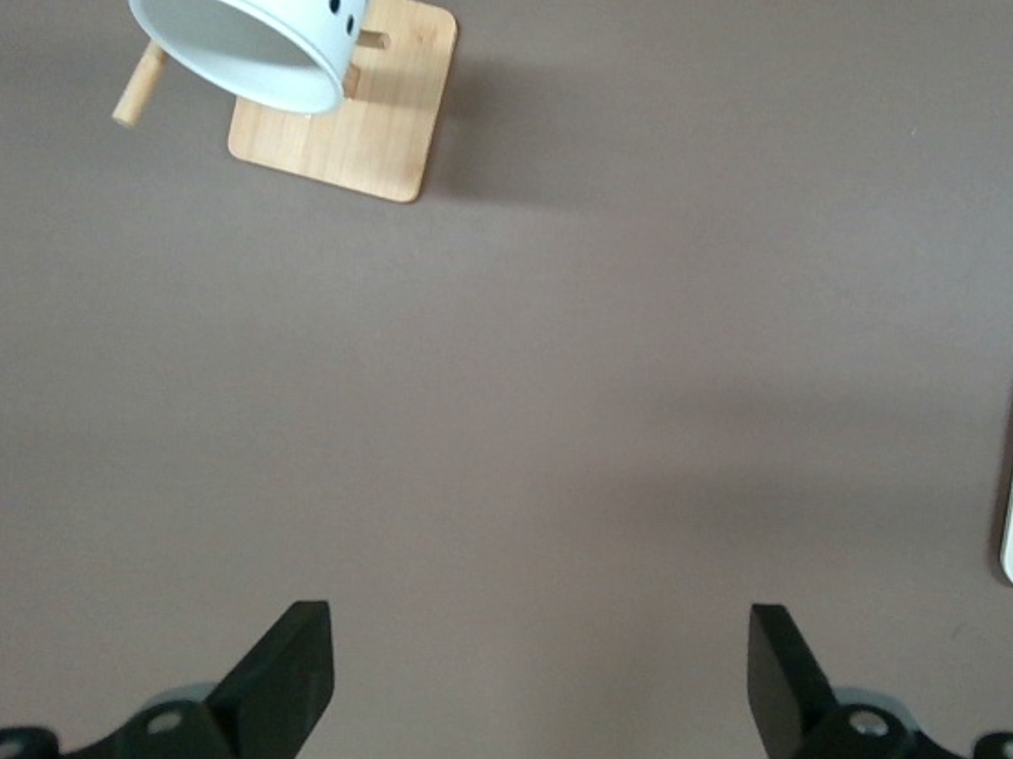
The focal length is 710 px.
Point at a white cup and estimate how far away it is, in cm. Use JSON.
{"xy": [260, 8], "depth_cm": 29.6}
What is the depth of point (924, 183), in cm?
61.1
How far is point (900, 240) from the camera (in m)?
0.62
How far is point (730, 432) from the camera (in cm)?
63.1
